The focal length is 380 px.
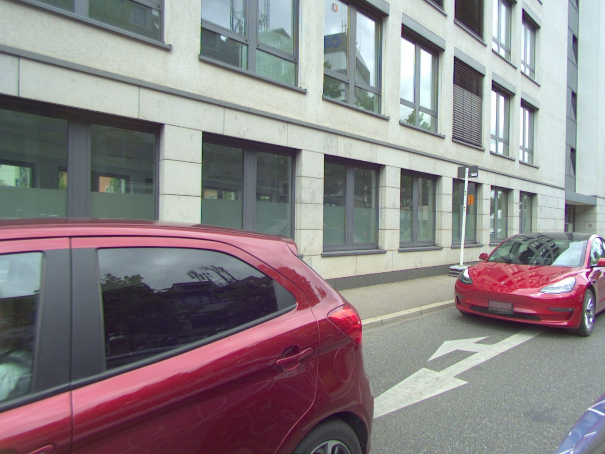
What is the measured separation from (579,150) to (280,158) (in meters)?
23.3

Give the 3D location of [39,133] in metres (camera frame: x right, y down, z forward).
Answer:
(-4.98, -1.70, 7.05)

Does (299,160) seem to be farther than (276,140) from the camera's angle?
Yes

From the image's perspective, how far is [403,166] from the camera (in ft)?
31.8

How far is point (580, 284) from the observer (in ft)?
17.1

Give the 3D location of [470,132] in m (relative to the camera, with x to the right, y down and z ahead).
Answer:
(5.37, -2.90, 11.98)

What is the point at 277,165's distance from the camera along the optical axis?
10732 mm

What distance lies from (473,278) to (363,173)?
666 cm

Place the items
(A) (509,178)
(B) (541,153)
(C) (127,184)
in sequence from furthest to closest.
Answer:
1. (B) (541,153)
2. (A) (509,178)
3. (C) (127,184)

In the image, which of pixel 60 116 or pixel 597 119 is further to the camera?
pixel 597 119

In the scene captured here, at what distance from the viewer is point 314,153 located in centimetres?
747

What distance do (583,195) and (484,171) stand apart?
40.8ft

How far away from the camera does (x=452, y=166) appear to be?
11142mm

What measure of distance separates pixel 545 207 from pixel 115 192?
17473mm

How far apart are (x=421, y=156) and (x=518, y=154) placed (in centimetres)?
686

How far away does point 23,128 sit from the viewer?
21.8 feet

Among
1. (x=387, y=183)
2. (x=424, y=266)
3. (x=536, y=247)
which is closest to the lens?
(x=536, y=247)

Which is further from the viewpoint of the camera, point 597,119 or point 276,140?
point 597,119

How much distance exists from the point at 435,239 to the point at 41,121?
9683 mm

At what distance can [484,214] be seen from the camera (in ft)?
41.4

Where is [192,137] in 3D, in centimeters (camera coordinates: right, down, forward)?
(-171, -133, 578)

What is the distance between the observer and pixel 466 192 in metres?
10.7

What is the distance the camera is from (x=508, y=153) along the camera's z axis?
1389 cm
